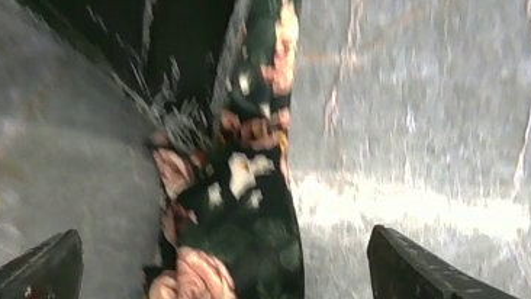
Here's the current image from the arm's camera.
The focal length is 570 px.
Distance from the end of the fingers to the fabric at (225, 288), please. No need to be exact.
The separation between the fingertips and the fabric at (225, 288) measures 1 centimeter.
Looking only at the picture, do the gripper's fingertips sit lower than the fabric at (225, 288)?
No.
